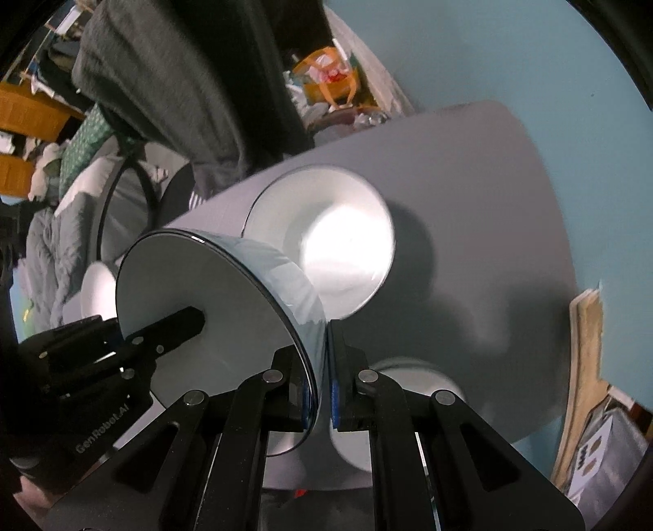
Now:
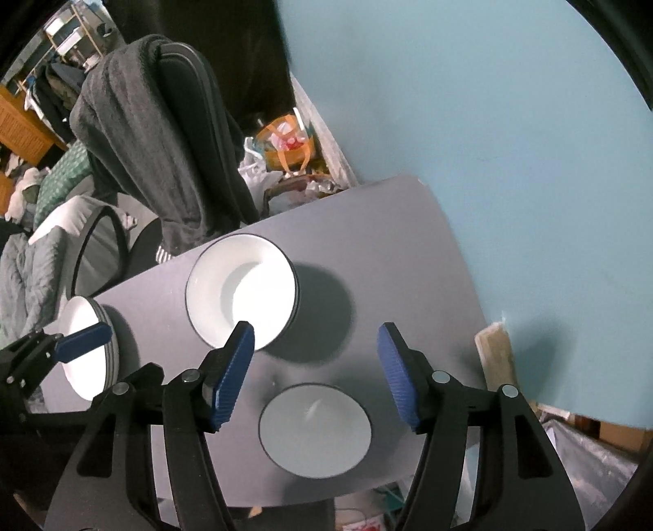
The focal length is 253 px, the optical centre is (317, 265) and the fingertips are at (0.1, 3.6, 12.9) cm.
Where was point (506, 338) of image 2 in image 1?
[600, 310]
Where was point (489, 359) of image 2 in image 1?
[583, 333]
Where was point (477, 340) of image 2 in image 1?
[572, 309]
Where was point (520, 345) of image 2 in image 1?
[613, 319]
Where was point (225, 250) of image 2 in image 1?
[289, 189]
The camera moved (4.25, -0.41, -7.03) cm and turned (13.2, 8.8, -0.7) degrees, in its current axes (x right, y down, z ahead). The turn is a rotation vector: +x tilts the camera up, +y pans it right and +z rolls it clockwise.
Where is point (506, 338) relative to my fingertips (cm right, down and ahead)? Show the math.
Match in image 1: (600, 310)
Lens distortion: too large to triangulate
Depth by eye ≈ 21.8 cm
Right of the camera ≈ 21.3 cm
Down from the camera ≈ 8.2 cm
Offset = (right, down, depth) - fingertips = (21.3, 8.2, 21.8) - (0.1, 3.6, 12.9) = (21.2, 4.6, 8.9) cm
Between the fingers? no
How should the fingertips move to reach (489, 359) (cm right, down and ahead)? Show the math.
Match in image 1: (583, 333)
Lens distortion: too large to triangulate
Depth by eye ≈ 21.8 cm
Right of the camera ≈ 19.1 cm
Down from the camera ≈ 10.4 cm
Offset = (right, down, depth) - fingertips = (19.1, 10.4, 21.8) - (0.1, 3.6, 12.9) = (19.0, 6.8, 8.9) cm
Between the fingers? no
